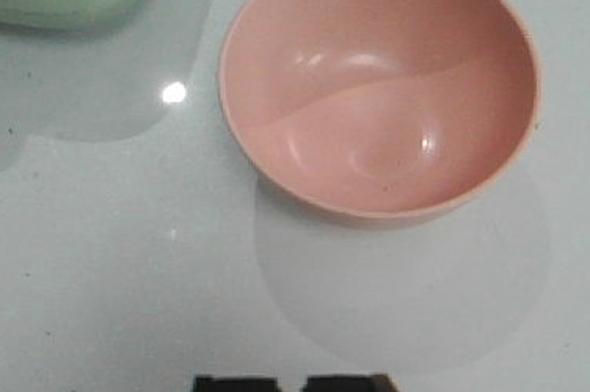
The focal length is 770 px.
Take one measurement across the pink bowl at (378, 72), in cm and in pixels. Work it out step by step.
Real span ≈ 13.3 cm
Edge pixels: (220, 83), (537, 83)
Span in the image = 537 - 220 = 317 px
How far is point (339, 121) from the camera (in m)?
0.36
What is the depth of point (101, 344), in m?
0.34
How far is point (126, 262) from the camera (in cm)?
35.6
